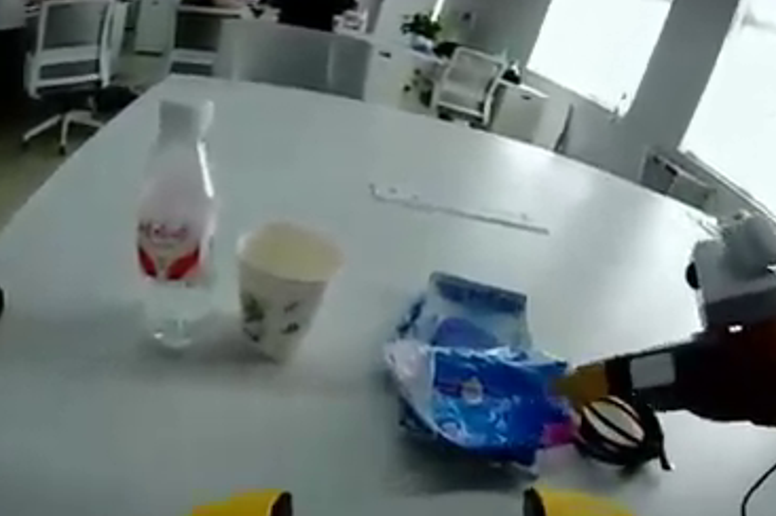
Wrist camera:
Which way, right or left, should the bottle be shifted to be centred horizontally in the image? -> right
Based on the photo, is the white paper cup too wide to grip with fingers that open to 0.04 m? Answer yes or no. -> Yes
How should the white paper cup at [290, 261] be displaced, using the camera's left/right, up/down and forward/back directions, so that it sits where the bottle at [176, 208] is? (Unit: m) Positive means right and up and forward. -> [-0.049, +0.025, -0.085]
